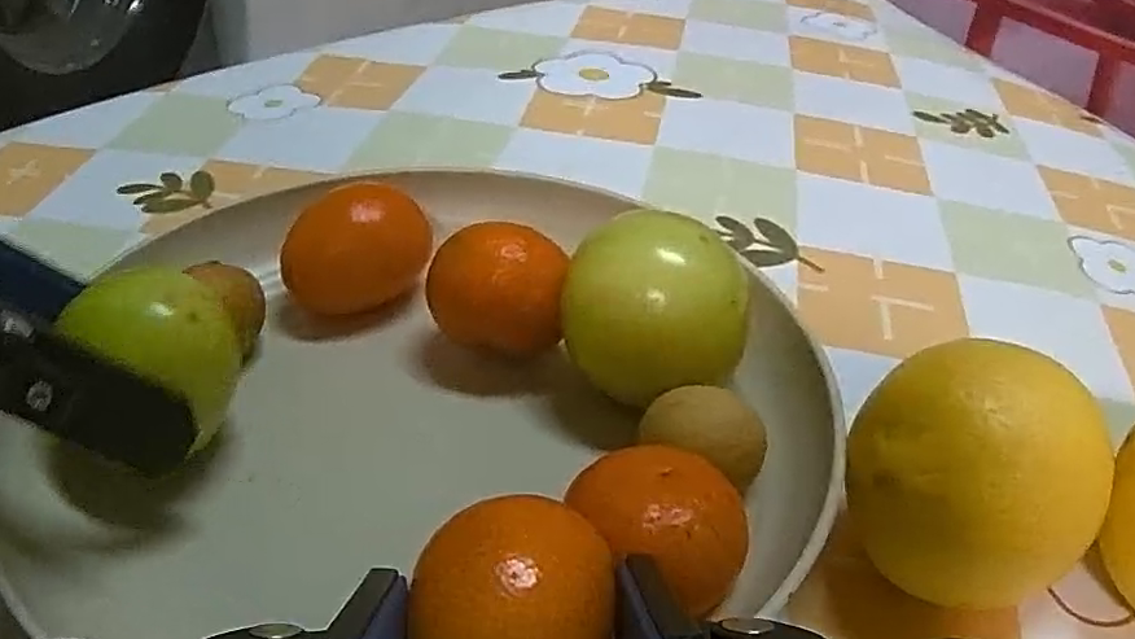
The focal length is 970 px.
If the arm swaps the places of the green fruit near 654,293 and the glossy orange near 359,246, which way does the green fruit near 654,293 travel in the image, right or left?
1: right 2: left
2
Which side of the glossy orange near 359,246 is the midpoint between the glossy orange near 359,246 and the green fruit near 654,293, left or right?
1: left 2: right
2
